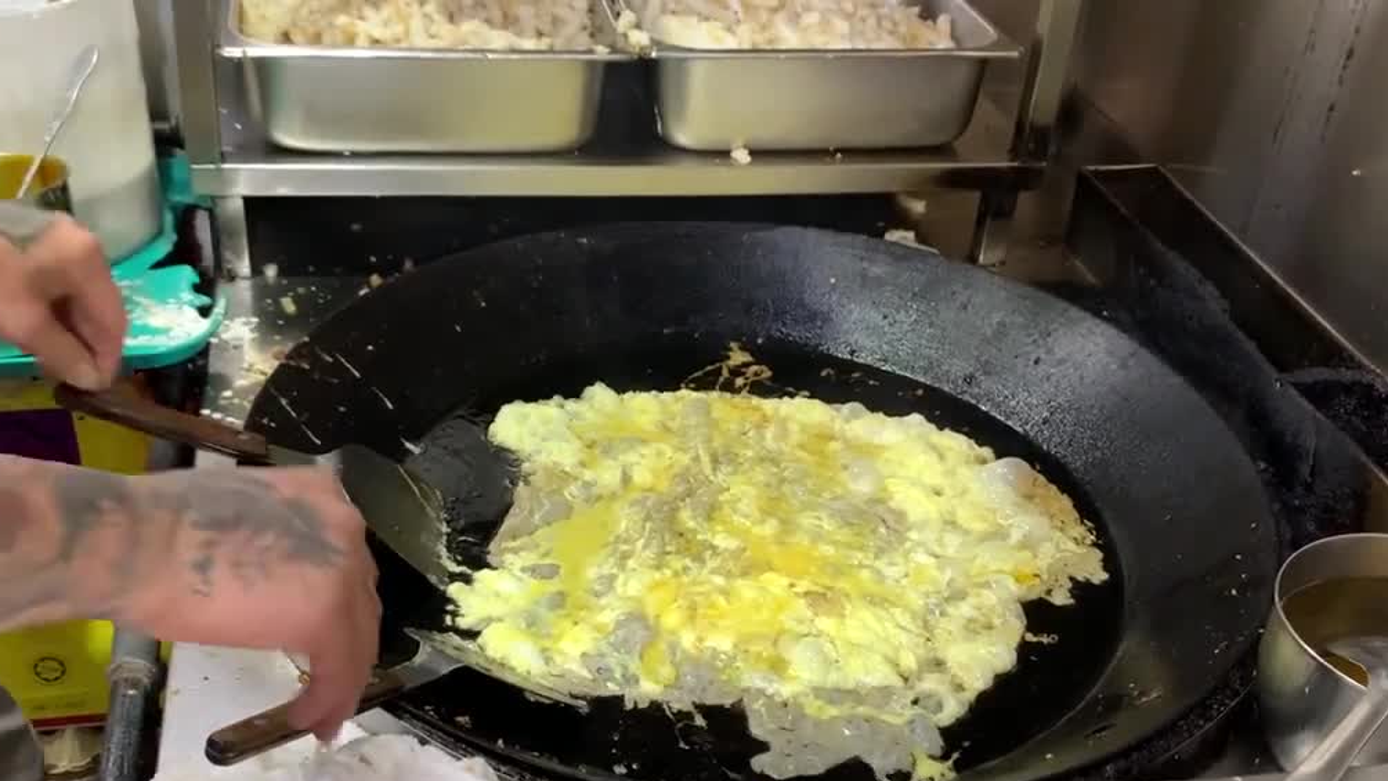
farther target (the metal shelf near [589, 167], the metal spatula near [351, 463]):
the metal shelf
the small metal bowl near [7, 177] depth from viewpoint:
1.17 meters
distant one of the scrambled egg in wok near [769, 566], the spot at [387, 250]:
the spot at [387, 250]
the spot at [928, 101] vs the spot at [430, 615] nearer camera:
the spot at [430, 615]
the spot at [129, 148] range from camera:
1.28 meters
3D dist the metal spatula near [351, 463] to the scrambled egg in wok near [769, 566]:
0.27 meters
